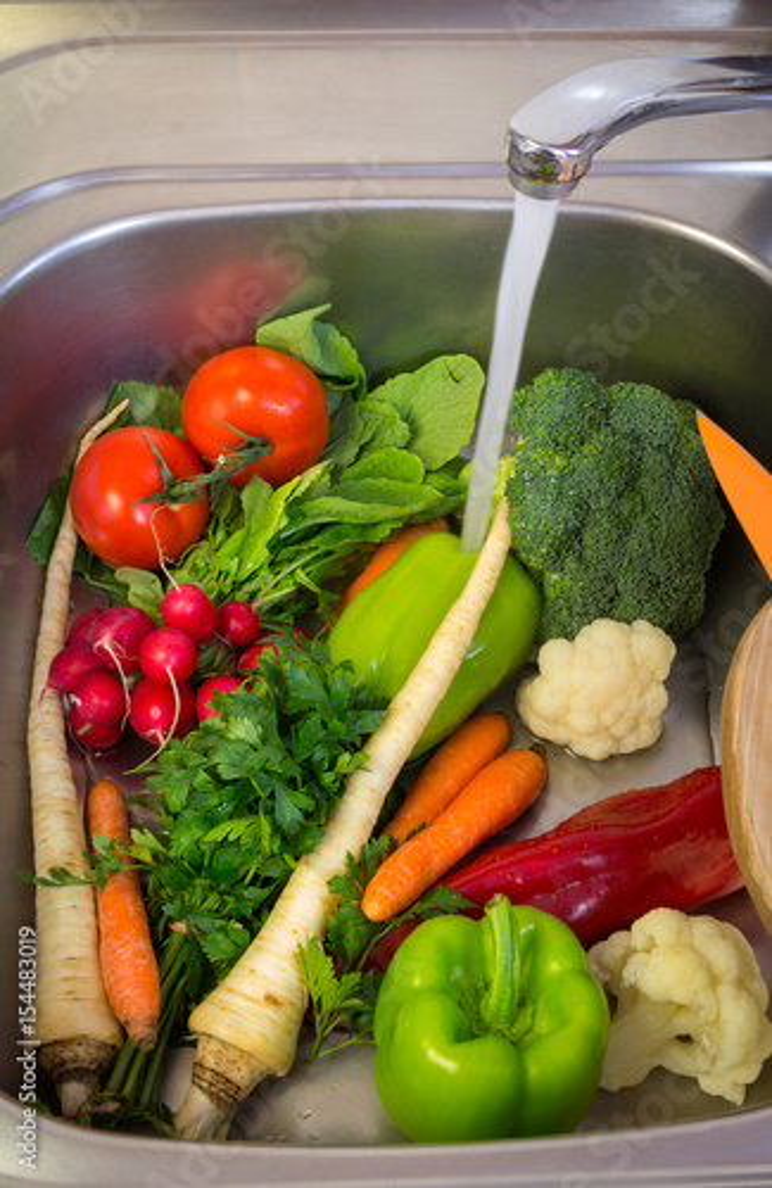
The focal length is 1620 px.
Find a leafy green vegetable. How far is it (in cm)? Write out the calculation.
Pixel: (328, 495)
Opposite edges: (96, 585), (481, 390)
Size in the image = √((481 − 96)² + (585 − 390)²) = 432 px
Real size ≈ 19.9 cm
Distance = focal length × real size ÷ size in the image = 1620 × 19.9 ÷ 432 = 74.6 cm
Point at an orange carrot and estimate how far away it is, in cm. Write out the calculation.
Pixel: (124, 927)
Opposite edges: (103, 780), (143, 1049)
Size in the image = √((143 − 103)² + (1049 − 780)²) = 272 px
Real size ≈ 10.6 cm
Distance = focal length × real size ÷ size in the image = 1620 × 10.6 ÷ 272 = 63.1 cm
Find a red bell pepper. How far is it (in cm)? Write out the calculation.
Pixel: (611, 858)
Opposite edges: (374, 953), (725, 830)
Size in the image = √((725 − 374)² + (953 − 830)²) = 372 px
Real size ≈ 15.2 cm
Distance = focal length × real size ÷ size in the image = 1620 × 15.2 ÷ 372 = 66.2 cm
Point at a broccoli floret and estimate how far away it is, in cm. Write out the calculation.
Pixel: (611, 502)
Opposite edges: (571, 369), (673, 637)
Size in the image = √((673 − 571)² + (637 − 369)²) = 287 px
Real size ≈ 13.0 cm
Distance = focal length × real size ÷ size in the image = 1620 × 13.0 ÷ 287 = 73.4 cm
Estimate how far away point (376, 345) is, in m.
0.786
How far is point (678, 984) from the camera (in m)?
0.610
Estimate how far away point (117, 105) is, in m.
0.760
